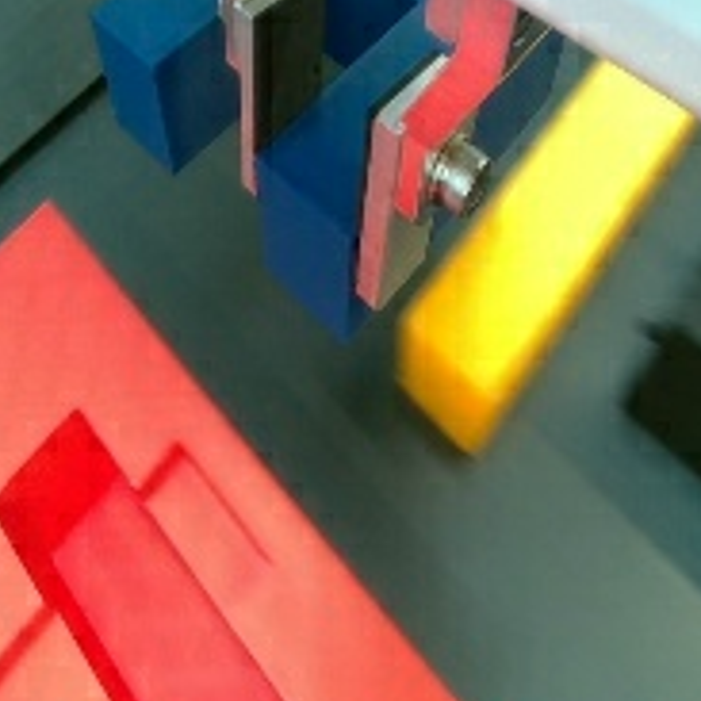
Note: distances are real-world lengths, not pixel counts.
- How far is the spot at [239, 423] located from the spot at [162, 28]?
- about 12.1 cm
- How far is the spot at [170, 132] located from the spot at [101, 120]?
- about 16.5 cm
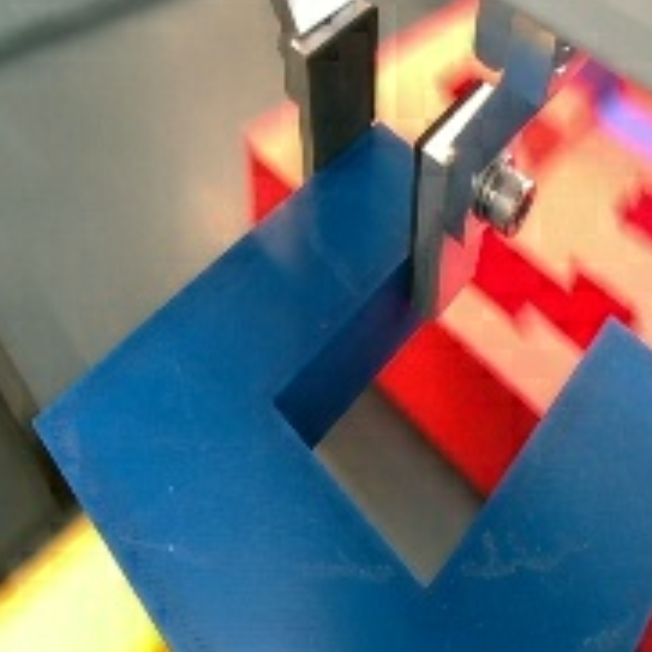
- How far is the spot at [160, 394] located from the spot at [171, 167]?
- about 23.3 cm
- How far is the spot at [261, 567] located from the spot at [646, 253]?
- about 20.6 cm
